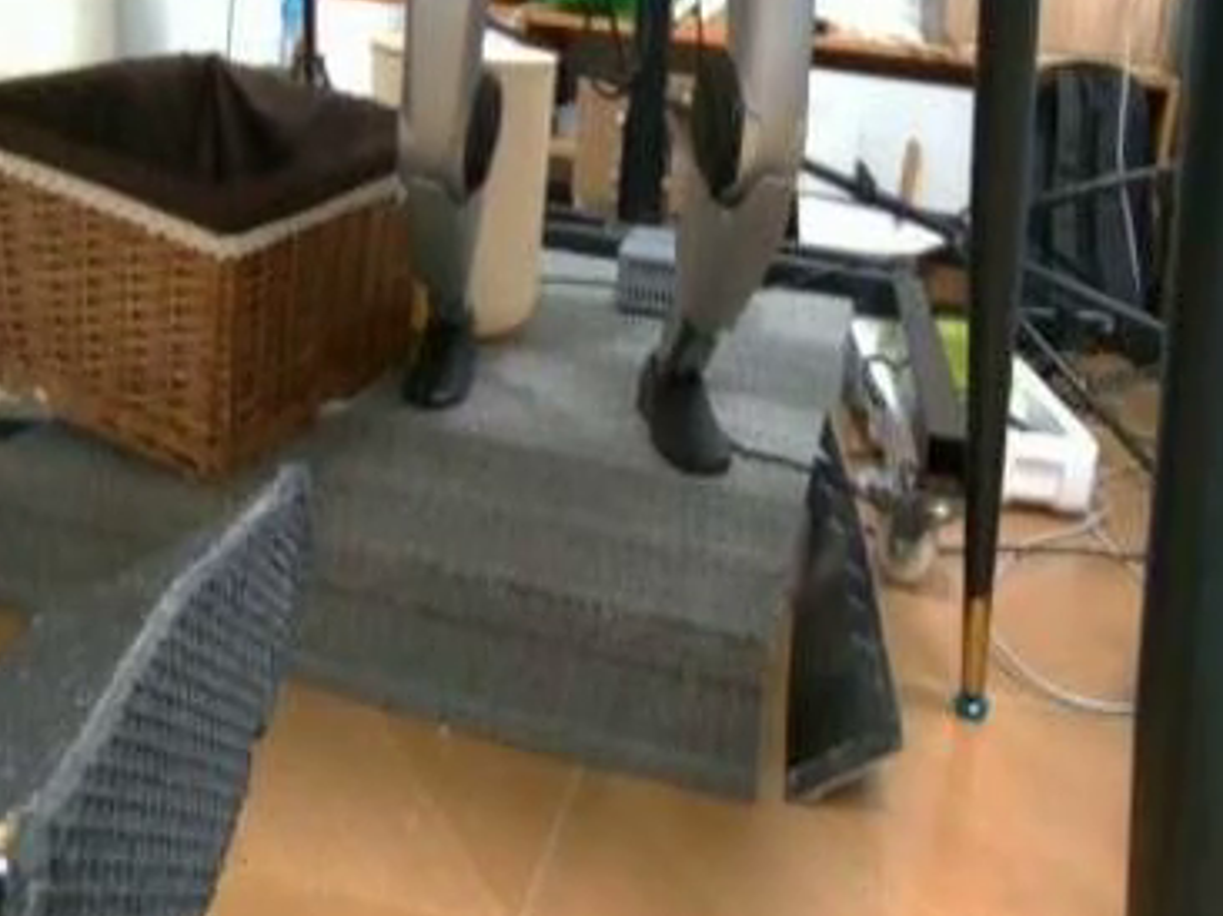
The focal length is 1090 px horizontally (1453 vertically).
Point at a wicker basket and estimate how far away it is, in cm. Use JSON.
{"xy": [188, 285], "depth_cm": 95.1}
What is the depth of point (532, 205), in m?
1.370
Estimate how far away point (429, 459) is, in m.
1.073
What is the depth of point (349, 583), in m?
0.926
